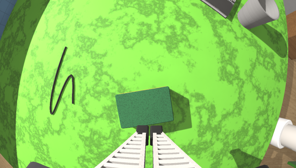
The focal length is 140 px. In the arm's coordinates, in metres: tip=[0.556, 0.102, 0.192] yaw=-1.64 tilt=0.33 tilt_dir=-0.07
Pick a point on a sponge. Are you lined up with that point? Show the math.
Sponge: pixel (145, 107)
Spot straight below the gripper: (149, 108)
Offset right in the image ≈ -0.007 m
Offset up in the image ≈ 0.002 m
Image right, in the arm's axes = (cos(yaw), sin(yaw)) = (cos(-1.64), sin(-1.64)) = (-0.069, -0.998)
Image up, in the arm's axes = (-sin(yaw), cos(yaw)) = (0.998, -0.069)
Move = offset right × image right + offset up × image up = -0.007 × (-0.069, -0.998) + 0.002 × (0.998, -0.069) = (0.002, 0.007) m
Goal = tip + move = (0.556, 0.102) + (0.002, 0.007) = (0.558, 0.109) m
Length of the move = √(0.002² + 0.007²) = 0.007 m
Lined up (within 0.02 m)? 0.007 < 0.02, so yes
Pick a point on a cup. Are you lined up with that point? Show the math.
Cup: pixel (257, 14)
Spot straight below the gripper: (149, 108)
Offset right in the image ≈ 0.216 m
Offset up in the image ≈ 0.182 m
Image right, in the arm's axes = (cos(yaw), sin(yaw)) = (cos(-1.64), sin(-1.64)) = (-0.069, -0.998)
Image up, in the arm's axes = (-sin(yaw), cos(yaw)) = (0.998, -0.069)
Move = offset right × image right + offset up × image up = 0.216 × (-0.069, -0.998) + 0.182 × (0.998, -0.069) = (0.167, -0.228) m
Goal = tip + move = (0.556, 0.102) + (0.167, -0.228) = (0.723, -0.126) m
Length of the move = √(0.167² + (-0.228)²) = 0.283 m
Lined up (within 0.02 m)? 0.283 ≥ 0.02, so no
